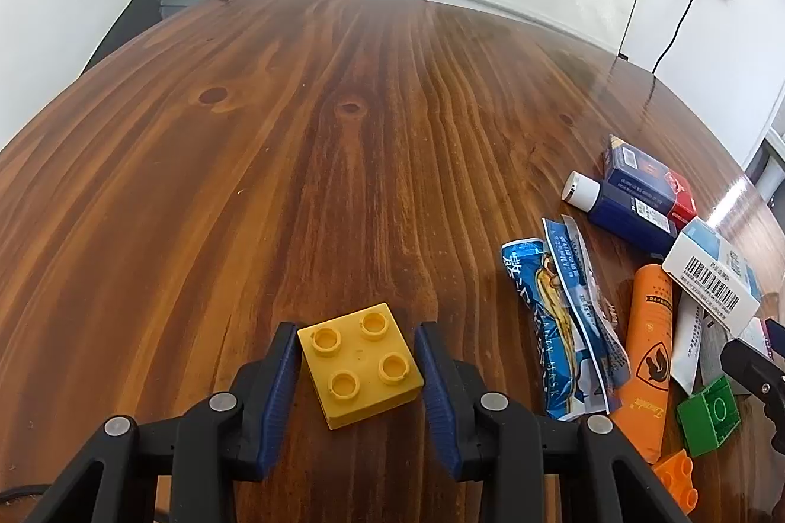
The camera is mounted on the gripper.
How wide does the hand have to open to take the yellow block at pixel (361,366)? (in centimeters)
2.9
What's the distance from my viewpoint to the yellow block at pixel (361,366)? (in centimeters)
10.0
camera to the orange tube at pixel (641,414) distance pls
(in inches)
4.1
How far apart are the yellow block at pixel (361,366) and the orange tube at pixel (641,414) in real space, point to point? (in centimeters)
12.4
